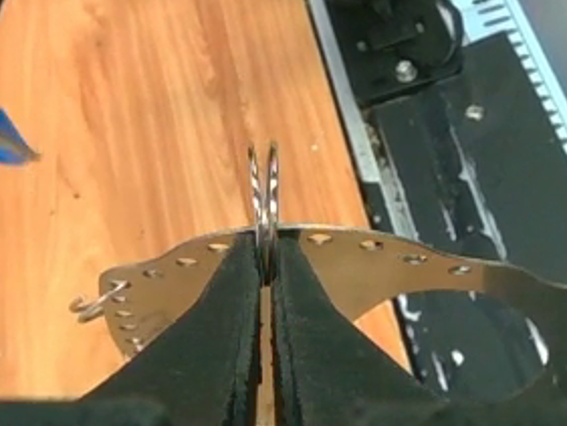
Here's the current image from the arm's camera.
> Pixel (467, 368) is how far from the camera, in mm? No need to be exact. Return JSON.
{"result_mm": 460}
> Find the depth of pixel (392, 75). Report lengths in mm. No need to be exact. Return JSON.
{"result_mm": 543}
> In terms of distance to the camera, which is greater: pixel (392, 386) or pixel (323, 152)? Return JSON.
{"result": "pixel (323, 152)"}
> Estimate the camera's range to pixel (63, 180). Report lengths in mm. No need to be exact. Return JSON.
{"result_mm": 574}
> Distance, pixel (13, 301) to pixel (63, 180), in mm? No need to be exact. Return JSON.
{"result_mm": 86}
